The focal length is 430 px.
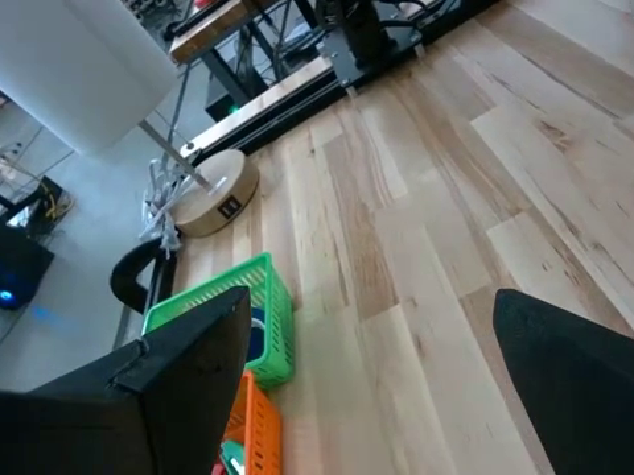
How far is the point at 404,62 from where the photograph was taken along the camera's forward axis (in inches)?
23.71

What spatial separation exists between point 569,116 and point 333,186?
25.4 centimetres

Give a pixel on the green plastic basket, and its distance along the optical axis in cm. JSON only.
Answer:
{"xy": [279, 335], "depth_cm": 36.4}

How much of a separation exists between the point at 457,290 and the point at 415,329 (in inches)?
1.79

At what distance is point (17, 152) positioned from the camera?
4548 millimetres

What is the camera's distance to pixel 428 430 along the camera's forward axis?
0.282 m

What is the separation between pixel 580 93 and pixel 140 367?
45.4 centimetres

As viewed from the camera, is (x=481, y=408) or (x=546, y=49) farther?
(x=546, y=49)

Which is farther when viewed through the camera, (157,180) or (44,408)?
(157,180)

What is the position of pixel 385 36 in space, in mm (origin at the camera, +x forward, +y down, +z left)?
(595, -282, -96)

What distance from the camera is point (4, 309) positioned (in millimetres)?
3198

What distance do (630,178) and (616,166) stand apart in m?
0.017

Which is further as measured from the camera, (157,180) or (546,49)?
(157,180)

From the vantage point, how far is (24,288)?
3.058 meters

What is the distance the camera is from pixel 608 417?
2.66 inches

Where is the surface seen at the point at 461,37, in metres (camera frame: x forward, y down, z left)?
(0.564, -0.269, -0.194)

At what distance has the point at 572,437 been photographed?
76 millimetres

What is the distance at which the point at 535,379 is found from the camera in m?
0.087
